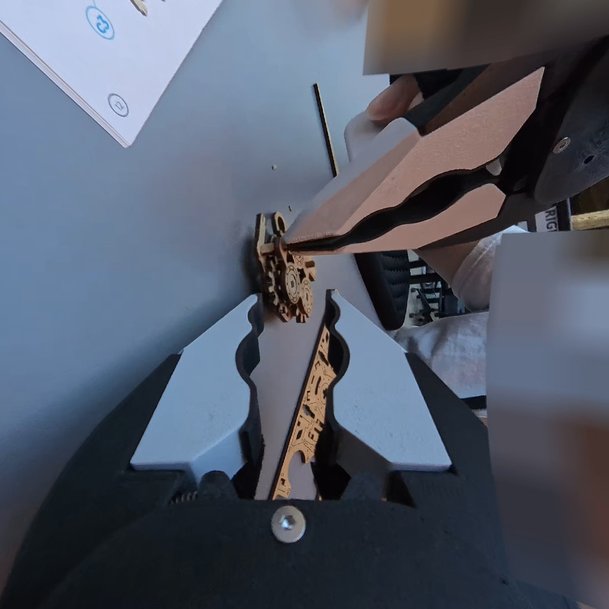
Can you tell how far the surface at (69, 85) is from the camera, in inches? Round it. Somewhere near 4 inches.
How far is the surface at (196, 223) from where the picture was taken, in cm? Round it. Depth: 13 centimetres.
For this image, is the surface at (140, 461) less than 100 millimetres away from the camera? yes
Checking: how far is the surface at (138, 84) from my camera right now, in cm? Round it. I'd say 11 centimetres.
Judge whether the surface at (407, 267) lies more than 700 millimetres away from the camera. no
